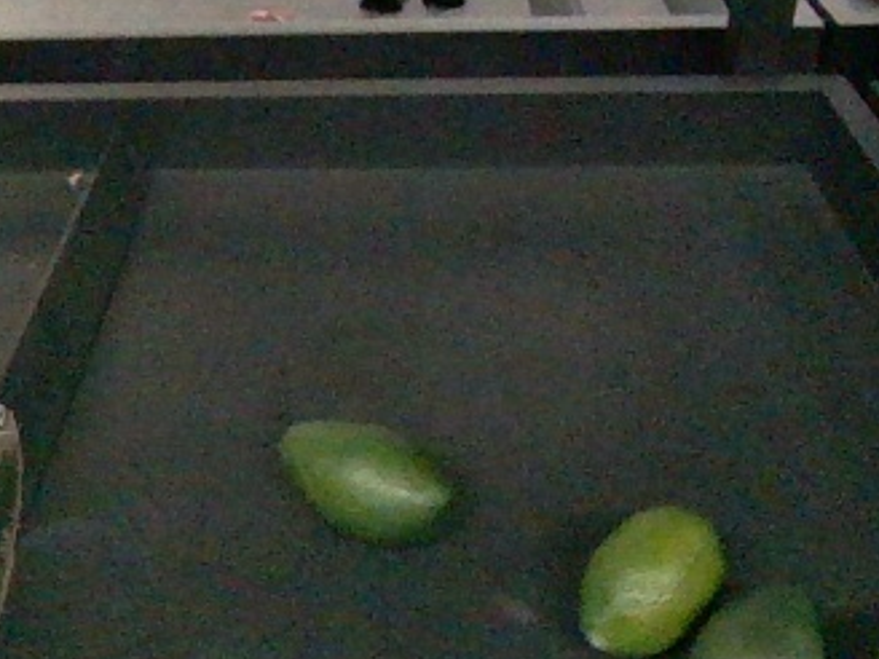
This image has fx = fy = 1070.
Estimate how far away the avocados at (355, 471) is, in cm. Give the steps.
Actual span ≈ 9.3 cm
Endpoints: (299, 423), (427, 533)
Span in the image = √((427 - 299)² + (533 - 423)²) = 169 px
Distance = focal length · actual span / span in the image = 1070 · 9.3 / 169 = 58.9 cm
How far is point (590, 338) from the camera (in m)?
0.717
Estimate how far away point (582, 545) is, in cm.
57.4
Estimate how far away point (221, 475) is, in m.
0.622
